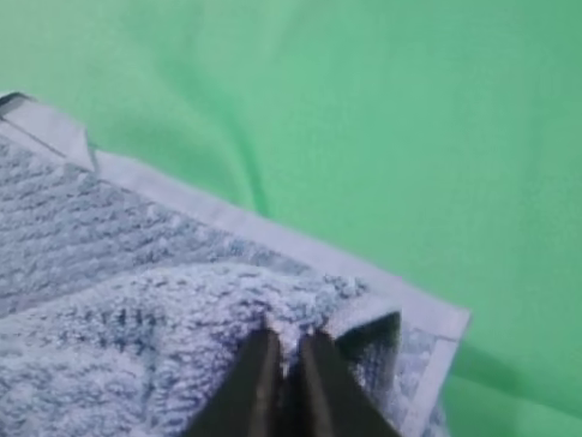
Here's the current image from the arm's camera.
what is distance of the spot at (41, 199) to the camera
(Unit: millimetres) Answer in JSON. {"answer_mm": 230}
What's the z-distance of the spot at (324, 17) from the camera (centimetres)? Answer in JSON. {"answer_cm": 28.9}
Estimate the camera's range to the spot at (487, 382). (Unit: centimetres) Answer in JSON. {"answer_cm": 23.6}
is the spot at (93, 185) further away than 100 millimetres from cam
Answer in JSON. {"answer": true}
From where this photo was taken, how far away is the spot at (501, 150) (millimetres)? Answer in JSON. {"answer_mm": 265}
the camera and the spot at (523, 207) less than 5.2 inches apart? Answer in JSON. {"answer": false}
